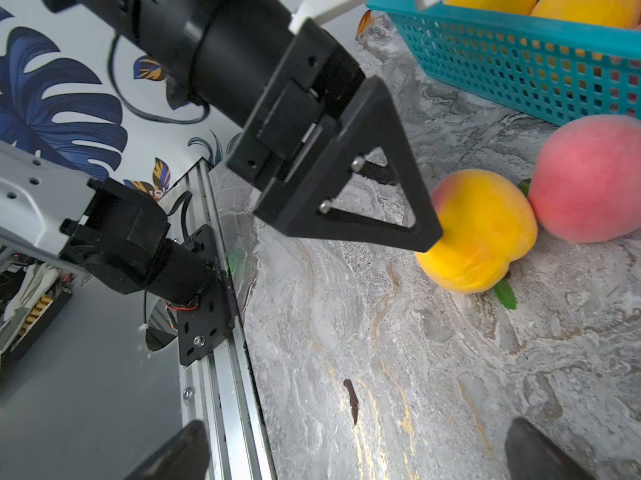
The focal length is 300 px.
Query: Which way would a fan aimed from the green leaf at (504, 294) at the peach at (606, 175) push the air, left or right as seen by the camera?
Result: right
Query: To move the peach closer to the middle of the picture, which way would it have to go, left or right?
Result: left
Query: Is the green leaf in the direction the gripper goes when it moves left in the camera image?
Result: no
